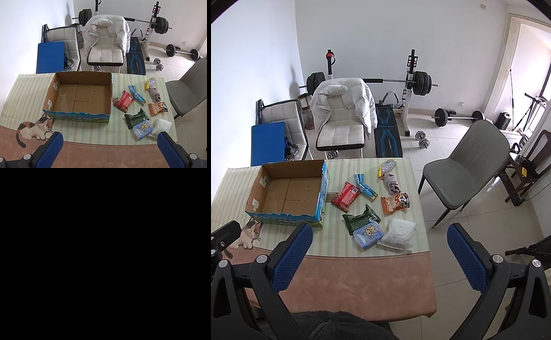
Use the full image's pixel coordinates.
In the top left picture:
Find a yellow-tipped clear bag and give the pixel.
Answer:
[151, 82]

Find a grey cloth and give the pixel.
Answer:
(154,94)

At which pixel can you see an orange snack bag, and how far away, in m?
[157,108], 0.598 m

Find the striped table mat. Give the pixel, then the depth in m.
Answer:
[22,91], 0.698 m

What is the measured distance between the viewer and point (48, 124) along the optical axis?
0.56m

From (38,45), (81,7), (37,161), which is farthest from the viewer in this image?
(81,7)

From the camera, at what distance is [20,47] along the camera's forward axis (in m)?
0.78

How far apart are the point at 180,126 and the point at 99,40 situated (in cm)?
163.2

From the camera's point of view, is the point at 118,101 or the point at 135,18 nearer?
the point at 118,101

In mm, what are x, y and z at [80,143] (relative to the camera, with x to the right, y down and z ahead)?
(-118, 290, 499)

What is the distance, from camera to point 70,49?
49.23 inches

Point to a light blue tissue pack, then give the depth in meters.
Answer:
(142,130), 0.514 meters

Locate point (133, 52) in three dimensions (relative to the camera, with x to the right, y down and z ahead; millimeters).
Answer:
(496, -552, 1843)

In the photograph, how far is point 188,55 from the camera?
2.29m

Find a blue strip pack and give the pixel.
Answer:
(136, 95)

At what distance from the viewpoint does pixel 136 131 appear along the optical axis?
1.678ft

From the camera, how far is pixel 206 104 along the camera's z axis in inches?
55.59

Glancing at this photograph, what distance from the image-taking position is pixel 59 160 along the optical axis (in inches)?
17.16

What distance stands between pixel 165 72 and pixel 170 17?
3.940 feet

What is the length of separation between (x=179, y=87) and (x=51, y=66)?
4.699ft

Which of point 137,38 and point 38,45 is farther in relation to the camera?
point 137,38

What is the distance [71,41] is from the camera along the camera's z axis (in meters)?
1.19

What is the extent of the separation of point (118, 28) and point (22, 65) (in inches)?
46.10
